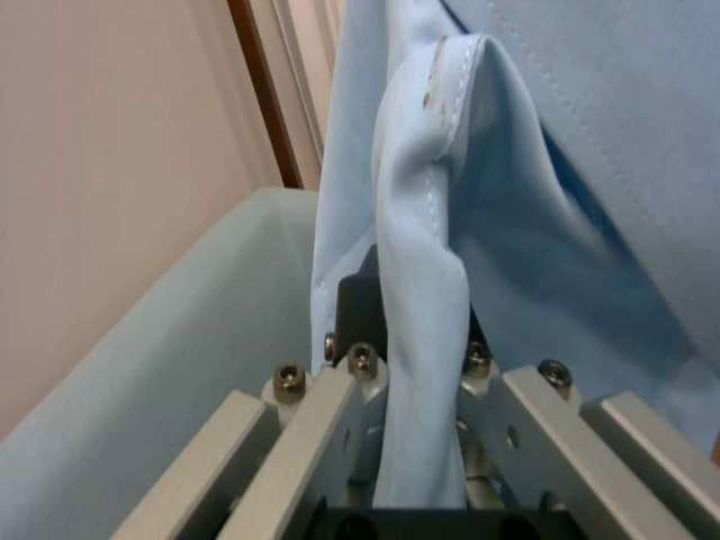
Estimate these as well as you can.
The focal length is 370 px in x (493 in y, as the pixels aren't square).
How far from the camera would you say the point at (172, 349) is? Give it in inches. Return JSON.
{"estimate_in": 20.3}
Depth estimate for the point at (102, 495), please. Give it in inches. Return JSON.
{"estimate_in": 16.1}
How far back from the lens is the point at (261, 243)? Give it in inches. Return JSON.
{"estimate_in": 27.4}
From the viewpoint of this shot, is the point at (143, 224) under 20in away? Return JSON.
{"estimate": false}
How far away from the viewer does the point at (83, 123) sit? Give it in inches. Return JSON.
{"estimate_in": 21.1}
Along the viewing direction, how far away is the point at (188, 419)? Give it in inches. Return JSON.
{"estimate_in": 20.1}
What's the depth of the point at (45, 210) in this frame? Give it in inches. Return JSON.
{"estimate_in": 19.2}
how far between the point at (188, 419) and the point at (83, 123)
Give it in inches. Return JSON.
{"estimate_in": 14.3}
